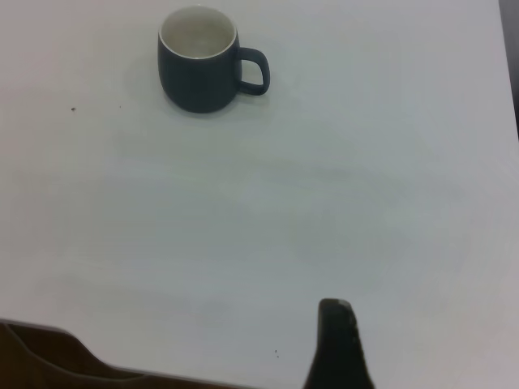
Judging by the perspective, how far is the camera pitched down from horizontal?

61 degrees

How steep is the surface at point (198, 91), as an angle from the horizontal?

86 degrees

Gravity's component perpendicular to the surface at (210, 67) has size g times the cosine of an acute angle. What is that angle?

84 degrees

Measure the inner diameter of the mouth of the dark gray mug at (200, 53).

8 centimetres

